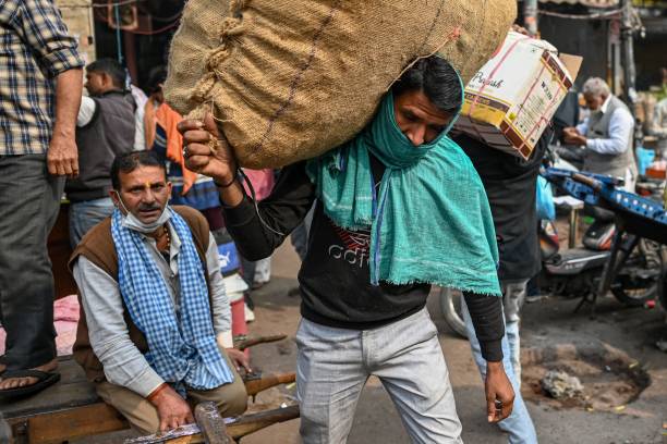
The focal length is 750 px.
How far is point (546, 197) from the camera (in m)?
5.13
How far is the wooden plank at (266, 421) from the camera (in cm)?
261.5
